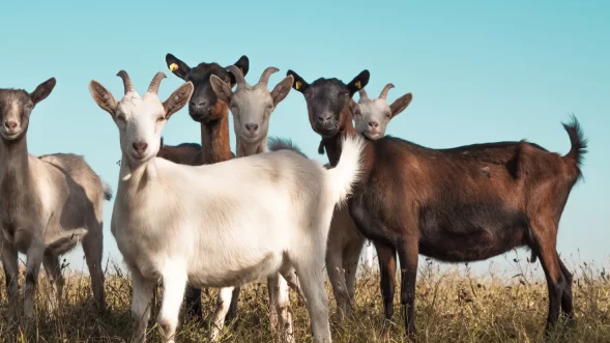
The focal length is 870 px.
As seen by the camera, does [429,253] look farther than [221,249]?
Yes

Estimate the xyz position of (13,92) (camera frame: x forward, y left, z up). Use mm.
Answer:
(8451, 2858, 774)

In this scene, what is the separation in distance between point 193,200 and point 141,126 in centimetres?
78

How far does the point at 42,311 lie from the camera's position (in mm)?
8070

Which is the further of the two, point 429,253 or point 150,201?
point 429,253

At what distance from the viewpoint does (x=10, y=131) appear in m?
8.27

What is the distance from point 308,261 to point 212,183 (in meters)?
0.99

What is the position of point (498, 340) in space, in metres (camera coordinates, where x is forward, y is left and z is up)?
(7.86, -1.74, -1.52)

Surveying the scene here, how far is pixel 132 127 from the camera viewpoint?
616cm

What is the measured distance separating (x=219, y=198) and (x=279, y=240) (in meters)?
0.59

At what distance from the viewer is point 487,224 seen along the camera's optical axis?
8.69m

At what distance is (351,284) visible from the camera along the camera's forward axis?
8.75 meters

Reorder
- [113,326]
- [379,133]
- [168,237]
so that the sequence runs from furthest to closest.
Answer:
[379,133] → [113,326] → [168,237]

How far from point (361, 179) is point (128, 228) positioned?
2592 mm

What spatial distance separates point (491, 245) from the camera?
8732 mm

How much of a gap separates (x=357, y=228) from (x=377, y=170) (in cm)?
58

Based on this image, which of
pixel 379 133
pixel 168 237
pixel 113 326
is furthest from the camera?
pixel 379 133

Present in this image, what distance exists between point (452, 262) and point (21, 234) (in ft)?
14.2

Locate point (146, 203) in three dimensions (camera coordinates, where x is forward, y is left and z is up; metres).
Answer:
(6.34, 1.16, -0.24)

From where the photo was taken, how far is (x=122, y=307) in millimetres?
8314

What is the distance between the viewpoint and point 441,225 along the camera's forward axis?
8522 mm

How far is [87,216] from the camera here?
31.2ft

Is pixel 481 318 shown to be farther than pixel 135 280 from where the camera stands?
Yes
